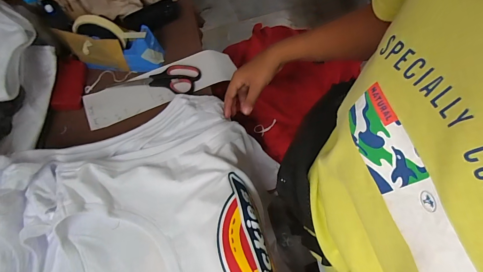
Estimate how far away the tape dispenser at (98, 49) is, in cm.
53.1
